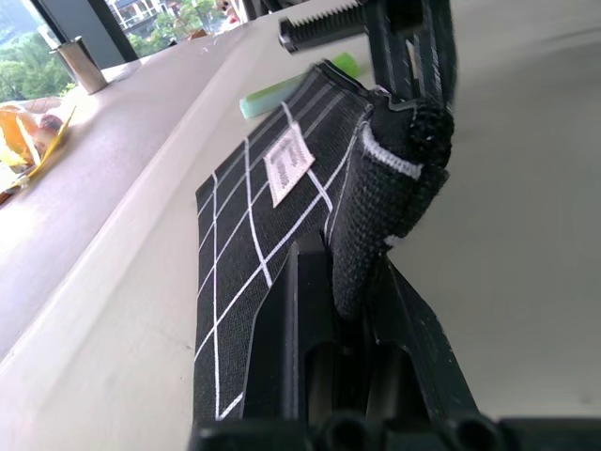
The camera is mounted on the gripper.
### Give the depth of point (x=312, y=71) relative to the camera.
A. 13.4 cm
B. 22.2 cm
B

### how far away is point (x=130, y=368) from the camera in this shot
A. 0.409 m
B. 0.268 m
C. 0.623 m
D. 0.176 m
D

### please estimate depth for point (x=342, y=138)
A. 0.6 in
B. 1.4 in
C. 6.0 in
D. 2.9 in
C

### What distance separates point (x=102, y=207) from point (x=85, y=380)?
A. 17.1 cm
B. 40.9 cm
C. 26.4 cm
A

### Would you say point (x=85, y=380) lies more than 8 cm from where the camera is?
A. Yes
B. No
A

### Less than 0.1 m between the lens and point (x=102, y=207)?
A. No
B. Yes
A

